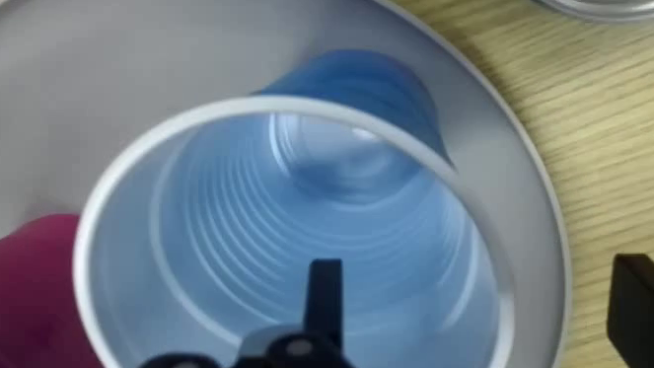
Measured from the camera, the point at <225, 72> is 10.3 in away.
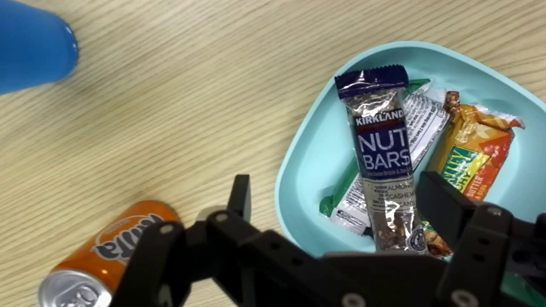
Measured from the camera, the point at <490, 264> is 3.4 in away.
